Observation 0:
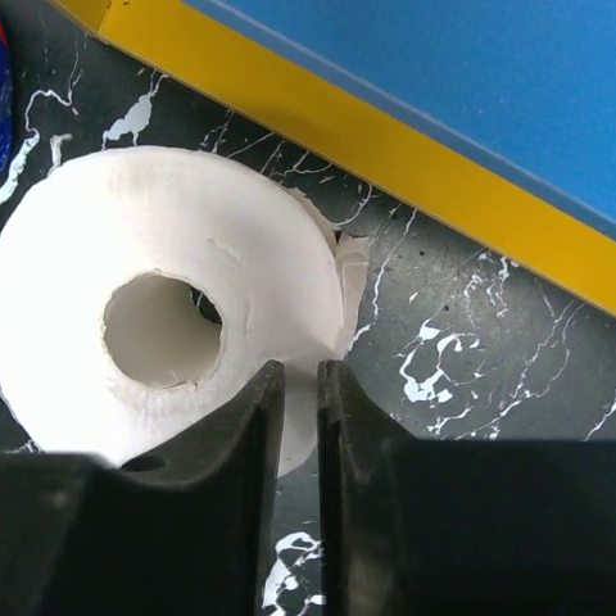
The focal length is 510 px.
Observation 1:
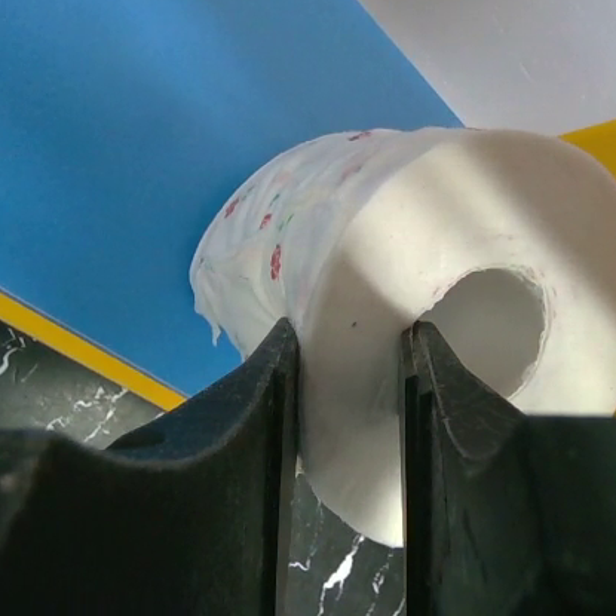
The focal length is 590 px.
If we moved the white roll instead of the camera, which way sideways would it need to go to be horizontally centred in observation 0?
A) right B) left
A)
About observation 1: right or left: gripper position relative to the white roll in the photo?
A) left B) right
A)
